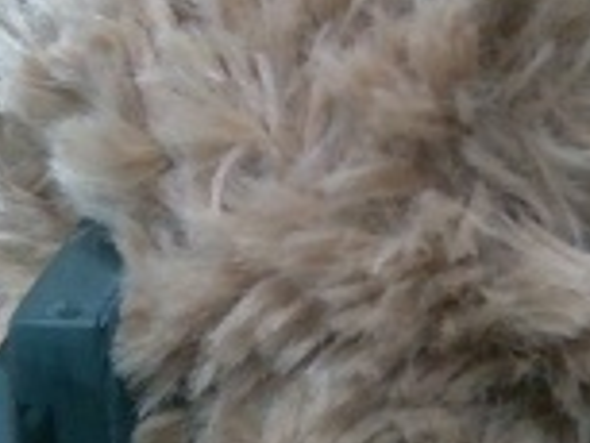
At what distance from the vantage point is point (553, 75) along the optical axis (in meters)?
0.077

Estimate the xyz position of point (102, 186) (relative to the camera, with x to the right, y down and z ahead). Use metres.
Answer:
(-0.019, -0.004, 0.086)

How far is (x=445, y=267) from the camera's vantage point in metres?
0.077

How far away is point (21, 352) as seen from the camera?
0.080m

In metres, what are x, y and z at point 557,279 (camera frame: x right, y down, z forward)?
(0.024, 0.005, 0.075)

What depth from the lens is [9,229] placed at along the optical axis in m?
0.099

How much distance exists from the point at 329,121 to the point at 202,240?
0.017 metres

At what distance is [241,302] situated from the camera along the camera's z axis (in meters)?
0.080

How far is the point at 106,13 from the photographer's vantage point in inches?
3.39

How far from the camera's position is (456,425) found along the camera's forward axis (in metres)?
0.078

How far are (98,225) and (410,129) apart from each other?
37 mm

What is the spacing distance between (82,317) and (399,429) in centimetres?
3.1

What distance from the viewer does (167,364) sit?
0.083m

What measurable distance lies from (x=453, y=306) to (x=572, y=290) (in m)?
0.011

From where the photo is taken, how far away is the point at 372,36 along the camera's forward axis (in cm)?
7.7

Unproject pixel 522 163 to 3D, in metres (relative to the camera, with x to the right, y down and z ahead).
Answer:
(0.021, -0.005, 0.078)
